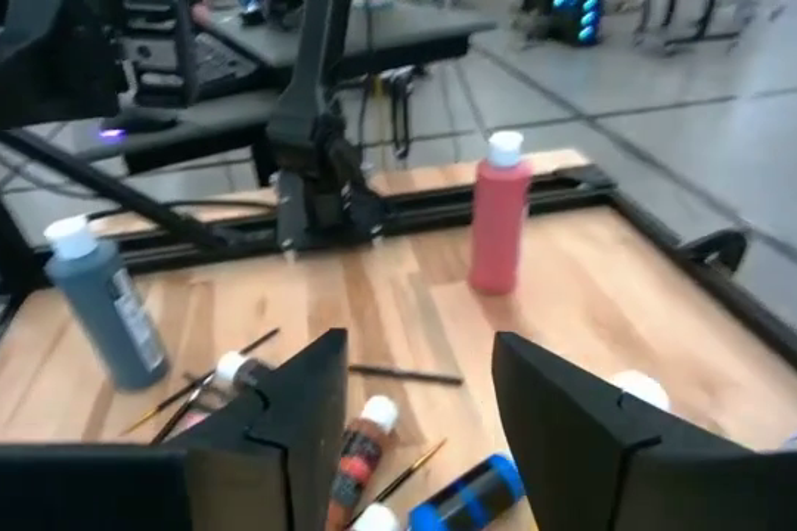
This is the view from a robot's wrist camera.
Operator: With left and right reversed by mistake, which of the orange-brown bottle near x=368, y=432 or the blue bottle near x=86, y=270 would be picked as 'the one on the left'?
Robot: the orange-brown bottle
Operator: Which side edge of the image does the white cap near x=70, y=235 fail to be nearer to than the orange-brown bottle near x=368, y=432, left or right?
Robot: right
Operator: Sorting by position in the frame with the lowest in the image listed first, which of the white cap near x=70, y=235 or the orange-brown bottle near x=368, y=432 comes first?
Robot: the orange-brown bottle
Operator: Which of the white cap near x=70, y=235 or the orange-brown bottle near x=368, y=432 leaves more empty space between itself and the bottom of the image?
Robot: the white cap
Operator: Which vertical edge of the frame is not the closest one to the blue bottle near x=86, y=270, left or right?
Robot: right
